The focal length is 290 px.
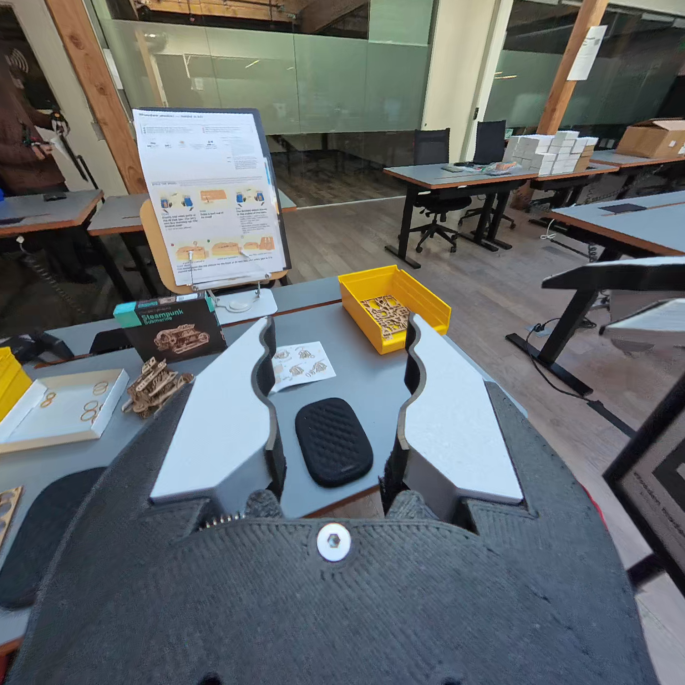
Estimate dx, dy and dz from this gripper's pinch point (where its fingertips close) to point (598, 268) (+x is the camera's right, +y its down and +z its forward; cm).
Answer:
(15.5, -3.1, 2.1)

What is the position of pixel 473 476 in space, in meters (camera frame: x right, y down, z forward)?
(0.029, 0.030, 0.064)

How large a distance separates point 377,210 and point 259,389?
464.5 cm

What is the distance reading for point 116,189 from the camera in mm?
3776

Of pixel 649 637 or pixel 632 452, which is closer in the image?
pixel 632 452

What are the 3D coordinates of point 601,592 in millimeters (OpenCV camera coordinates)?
(43, 41, 47)

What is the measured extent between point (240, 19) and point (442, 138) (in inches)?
100.09

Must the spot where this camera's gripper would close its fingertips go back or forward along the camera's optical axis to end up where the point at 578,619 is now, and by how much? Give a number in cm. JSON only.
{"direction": "back", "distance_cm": 10.8}

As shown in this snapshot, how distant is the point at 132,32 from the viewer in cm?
285.9

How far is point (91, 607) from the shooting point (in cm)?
4.6

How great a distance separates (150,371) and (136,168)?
258.9 centimetres

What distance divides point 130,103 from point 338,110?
2.411 meters

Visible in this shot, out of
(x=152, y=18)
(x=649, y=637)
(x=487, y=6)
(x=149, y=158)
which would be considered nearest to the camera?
(x=149, y=158)

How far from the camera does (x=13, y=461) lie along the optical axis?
1.773 ft

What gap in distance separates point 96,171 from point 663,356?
590.5 cm

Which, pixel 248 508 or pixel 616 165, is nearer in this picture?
pixel 248 508

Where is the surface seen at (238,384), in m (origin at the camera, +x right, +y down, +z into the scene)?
(-0.033, 0.013, 0.090)

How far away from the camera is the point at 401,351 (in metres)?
0.778

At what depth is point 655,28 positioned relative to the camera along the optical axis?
15.251ft

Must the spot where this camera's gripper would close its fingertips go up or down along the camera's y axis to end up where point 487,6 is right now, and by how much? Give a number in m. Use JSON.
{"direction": "up", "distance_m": 4.423}

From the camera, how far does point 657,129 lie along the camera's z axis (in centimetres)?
313.0

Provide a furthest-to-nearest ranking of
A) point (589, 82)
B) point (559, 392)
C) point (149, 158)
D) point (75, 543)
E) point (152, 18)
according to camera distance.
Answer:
point (589, 82) → point (152, 18) → point (559, 392) → point (149, 158) → point (75, 543)

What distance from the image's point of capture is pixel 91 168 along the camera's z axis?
3596mm

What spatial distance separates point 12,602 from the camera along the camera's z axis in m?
0.379

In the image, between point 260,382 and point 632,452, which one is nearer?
point 260,382

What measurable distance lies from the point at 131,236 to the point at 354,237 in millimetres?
2296

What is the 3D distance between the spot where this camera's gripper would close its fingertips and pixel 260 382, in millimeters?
67
